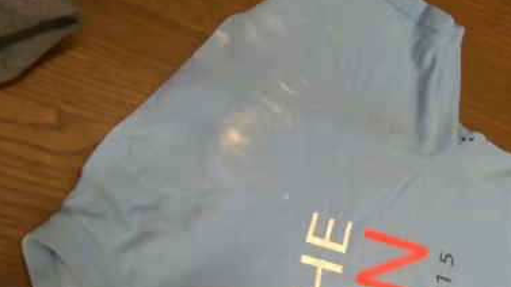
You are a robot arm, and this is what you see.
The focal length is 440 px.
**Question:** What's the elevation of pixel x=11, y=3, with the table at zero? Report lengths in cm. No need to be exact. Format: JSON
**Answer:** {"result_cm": 7}

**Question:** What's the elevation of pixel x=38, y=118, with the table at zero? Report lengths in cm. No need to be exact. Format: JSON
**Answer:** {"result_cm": 0}

